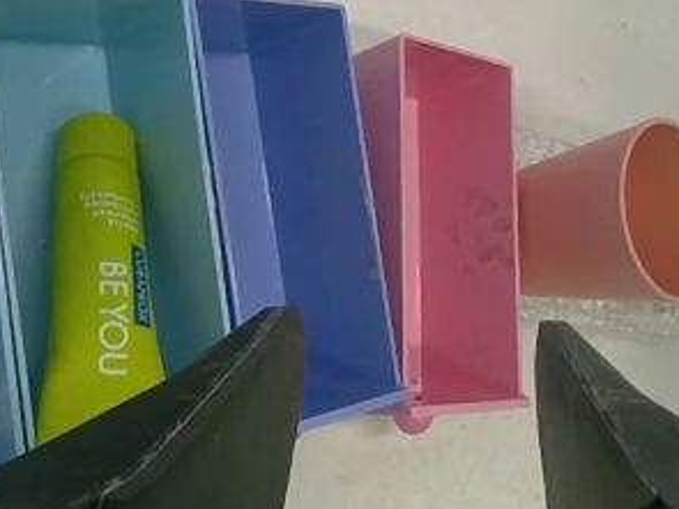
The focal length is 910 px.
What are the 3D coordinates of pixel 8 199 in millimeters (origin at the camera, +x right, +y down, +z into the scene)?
(-124, -21, 358)

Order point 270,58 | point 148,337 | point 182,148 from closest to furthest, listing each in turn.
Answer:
point 148,337, point 182,148, point 270,58

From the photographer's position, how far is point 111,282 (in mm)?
317

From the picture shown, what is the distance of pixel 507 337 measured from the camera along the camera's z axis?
427 millimetres

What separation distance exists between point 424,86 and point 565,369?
0.368 meters

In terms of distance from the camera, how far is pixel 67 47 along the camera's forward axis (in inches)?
14.74

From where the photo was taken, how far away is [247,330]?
13.4 cm

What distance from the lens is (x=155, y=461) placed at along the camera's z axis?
0.286ft

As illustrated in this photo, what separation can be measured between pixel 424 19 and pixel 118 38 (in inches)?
7.74

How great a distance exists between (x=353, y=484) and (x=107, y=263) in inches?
7.37

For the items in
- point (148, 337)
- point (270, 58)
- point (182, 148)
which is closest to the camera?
point (148, 337)

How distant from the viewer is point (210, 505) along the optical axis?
0.099 metres

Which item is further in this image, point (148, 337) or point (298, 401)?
point (148, 337)

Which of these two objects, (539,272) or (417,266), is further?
(417,266)

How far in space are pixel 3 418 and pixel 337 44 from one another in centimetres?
19.4

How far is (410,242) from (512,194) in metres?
0.069

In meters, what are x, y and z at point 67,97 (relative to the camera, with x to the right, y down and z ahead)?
(-0.107, -0.063, 0.375)

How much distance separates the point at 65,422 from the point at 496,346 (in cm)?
21.2

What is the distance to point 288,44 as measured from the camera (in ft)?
1.325

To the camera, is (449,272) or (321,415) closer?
(321,415)

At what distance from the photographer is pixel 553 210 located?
1.377ft

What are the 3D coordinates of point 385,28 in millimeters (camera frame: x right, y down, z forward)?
(26, -122, 488)

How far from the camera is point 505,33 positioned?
1.795 feet
